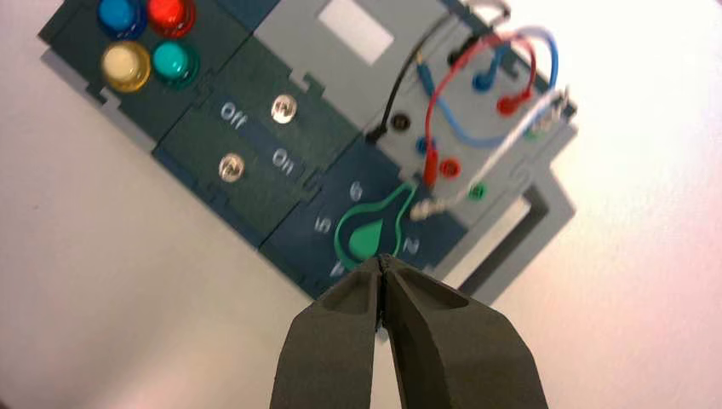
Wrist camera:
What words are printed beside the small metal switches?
"Off" and "On"
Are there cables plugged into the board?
Yes, several cables are.
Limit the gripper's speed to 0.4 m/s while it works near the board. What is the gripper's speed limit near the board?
0.4 m/s
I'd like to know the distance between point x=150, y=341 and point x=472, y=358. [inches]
Close to 14.4 inches.
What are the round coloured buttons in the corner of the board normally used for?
They are pressed to trigger or control something.
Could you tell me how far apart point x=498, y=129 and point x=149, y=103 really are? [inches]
That's roughly 9.3 inches.
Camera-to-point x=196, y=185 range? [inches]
It's 9.8 inches away.
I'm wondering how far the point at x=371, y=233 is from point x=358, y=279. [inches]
Somewhere around 4.6 inches.
